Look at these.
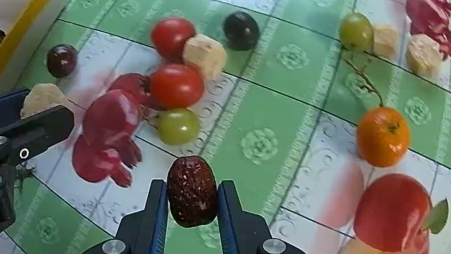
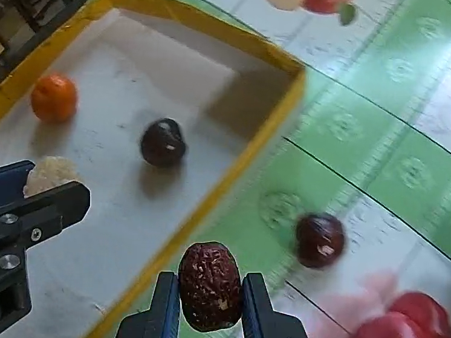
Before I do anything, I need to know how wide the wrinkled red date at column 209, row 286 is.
20 mm.

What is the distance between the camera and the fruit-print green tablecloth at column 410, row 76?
224 mm.

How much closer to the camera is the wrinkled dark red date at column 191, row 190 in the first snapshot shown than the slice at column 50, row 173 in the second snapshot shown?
56 mm.

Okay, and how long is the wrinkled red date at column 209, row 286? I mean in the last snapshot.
29 mm.

